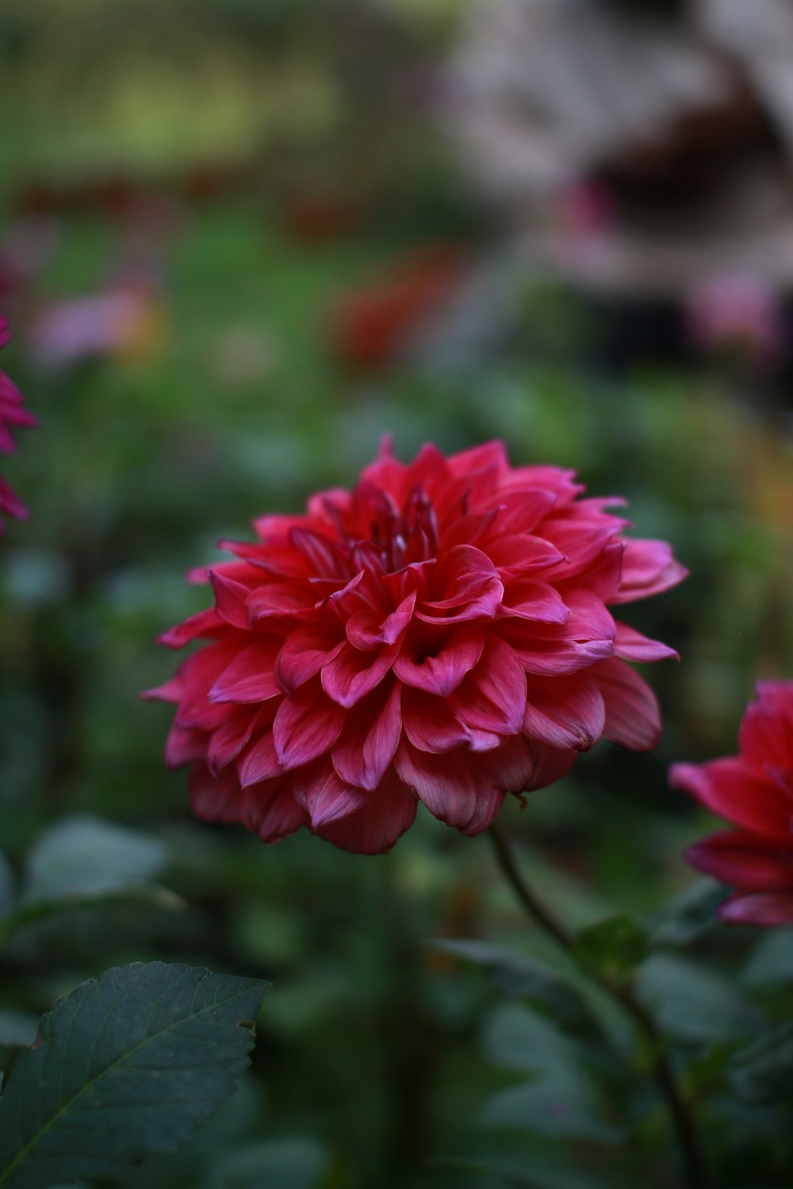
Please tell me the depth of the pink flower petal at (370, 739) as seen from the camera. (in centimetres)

28.6

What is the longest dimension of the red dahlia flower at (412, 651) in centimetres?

11.3

